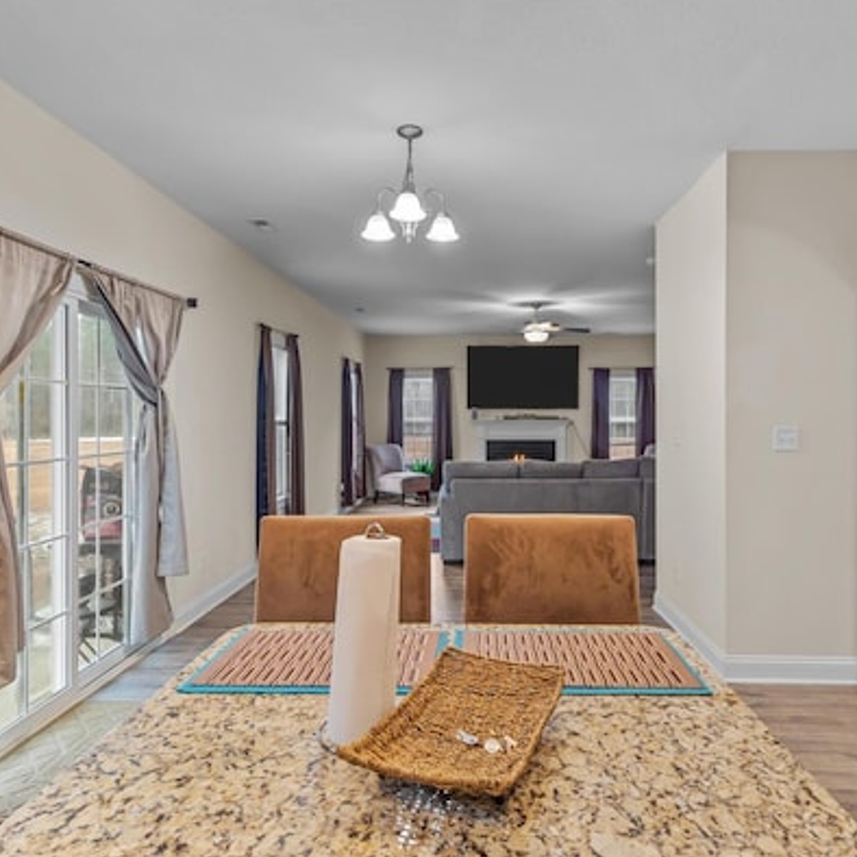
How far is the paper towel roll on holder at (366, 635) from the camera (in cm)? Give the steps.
Endpoints: (376, 523), (354, 742)
Actual size ≈ 28.5 cm
Apparent size = √((376 - 354)² + (742 - 523)²) = 220 px
Focal length ≈ 670 px
Distance from the camera = focal length × actual size / apparent size = 670 × 28.5 / 220 = 86.8 cm
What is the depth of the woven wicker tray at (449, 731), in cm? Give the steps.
Endpoints: (334, 749), (517, 783)
Actual size ≈ 24.7 cm
Apparent size = √((517 - 334)² + (783 - 749)²) = 186 px
Distance from the camera = focal length × actual size / apparent size = 670 × 24.7 / 186 = 89.0 cm
